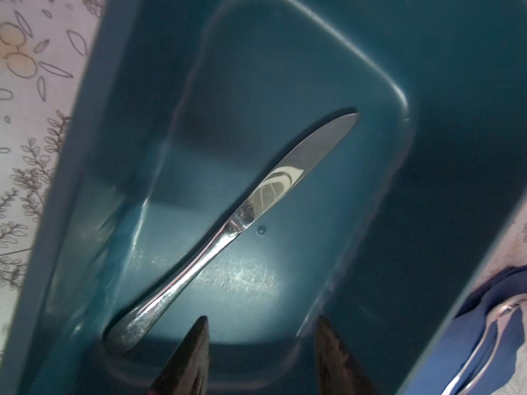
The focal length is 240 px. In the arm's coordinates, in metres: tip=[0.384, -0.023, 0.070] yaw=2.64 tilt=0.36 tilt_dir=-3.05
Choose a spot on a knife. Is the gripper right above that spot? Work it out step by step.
Knife: at (246, 212)
Where the gripper would land: (234, 257)
Gap right in the picture: about 0.007 m
Gap up in the picture: about 0.027 m
Picture right, in the arm's axes = (cos(yaw), sin(yaw)) = (cos(2.64), sin(2.64)) = (-0.877, 0.481)
Picture up, in the arm's axes = (-sin(yaw), cos(yaw)) = (-0.481, -0.877)
Move = gap right * picture right + gap up * picture up = 0.007 * (-0.877, 0.481) + 0.027 * (-0.481, -0.877) = (-0.019, -0.020) m
Goal = tip + move = (0.384, -0.023) + (-0.019, -0.020) = (0.365, -0.043) m
Length of the move = sqrt((-0.019)^2 + (-0.020)^2) = 0.028 m
Lined up (within 0.02 m)? 0.028 >= 0.02, so no
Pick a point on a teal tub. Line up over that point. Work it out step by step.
Teal tub: at (486, 116)
Where the gripper would land: (234, 257)
Gap right in the picture: about 0.114 m
Gap up in the picture: about 0.076 m
Picture right, in the arm's axes = (cos(yaw), sin(yaw)) = (cos(2.64), sin(2.64)) = (-0.877, 0.481)
Picture up, in the arm's axes = (-sin(yaw), cos(yaw)) = (-0.481, -0.877)
Move = gap right * picture right + gap up * picture up = 0.114 * (-0.877, 0.481) + 0.076 * (-0.481, -0.877) = (-0.137, -0.012) m
Goal = tip + move = (0.384, -0.023) + (-0.137, -0.012) = (0.247, -0.035) m
Length of the move = sqrt((-0.137)^2 + (-0.012)^2) = 0.138 m
Lined up before moving (within 0.02 m)? 0.138 >= 0.02, so no
